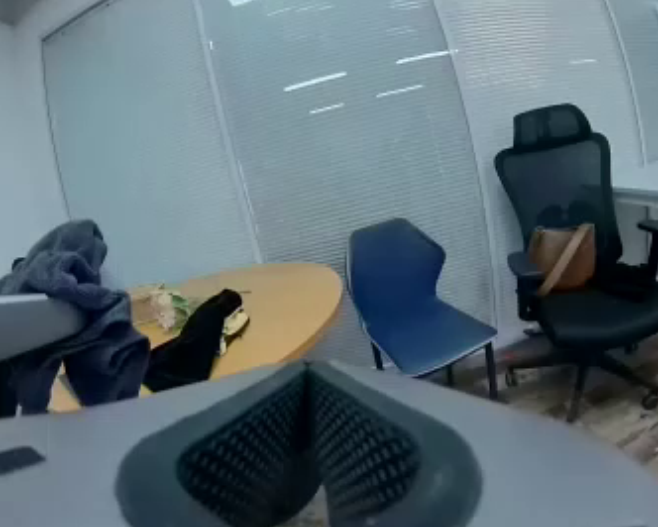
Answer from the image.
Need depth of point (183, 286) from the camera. 1200 mm
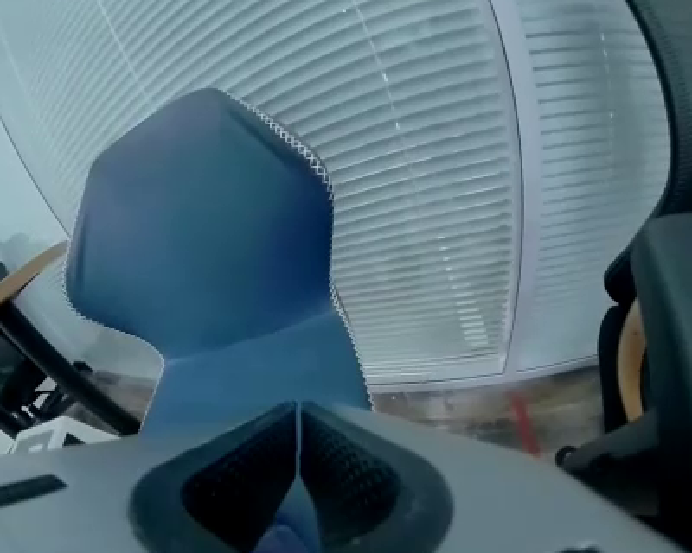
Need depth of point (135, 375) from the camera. 1032 mm
